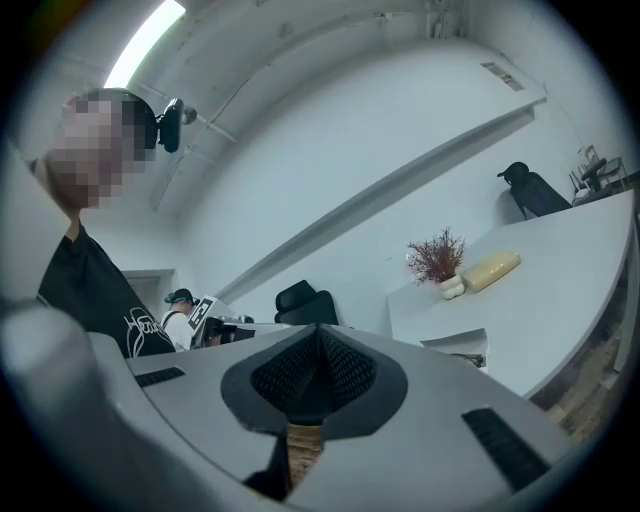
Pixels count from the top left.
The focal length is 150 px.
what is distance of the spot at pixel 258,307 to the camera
The spot at pixel 258,307 lies at roughly 57.6 inches from the camera.
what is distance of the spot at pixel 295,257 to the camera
The spot at pixel 295,257 lies at roughly 51.6 inches from the camera.
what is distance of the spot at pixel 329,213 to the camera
The spot at pixel 329,213 lies at roughly 42.2 inches from the camera.
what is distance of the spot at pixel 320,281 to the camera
The spot at pixel 320,281 lies at roughly 48.3 inches from the camera.
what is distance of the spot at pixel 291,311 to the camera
The spot at pixel 291,311 lies at roughly 46.6 inches from the camera.
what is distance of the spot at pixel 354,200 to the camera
The spot at pixel 354,200 lies at roughly 41.7 inches from the camera.
